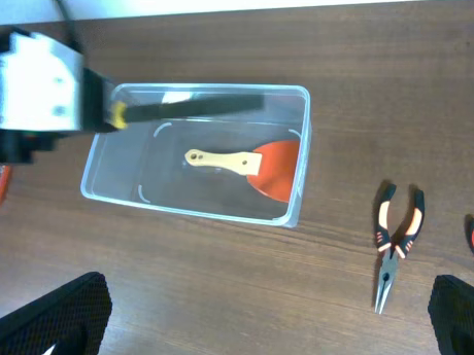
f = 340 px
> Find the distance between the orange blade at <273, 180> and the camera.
About 19.6 inches from the camera.
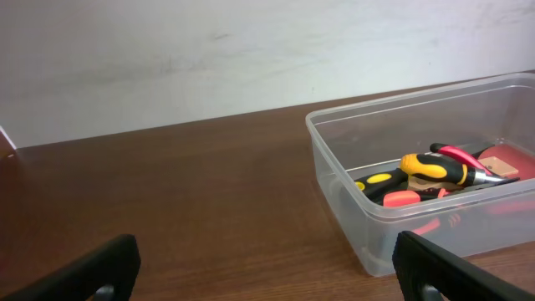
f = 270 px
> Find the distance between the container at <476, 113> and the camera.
About 14.7 inches from the camera.
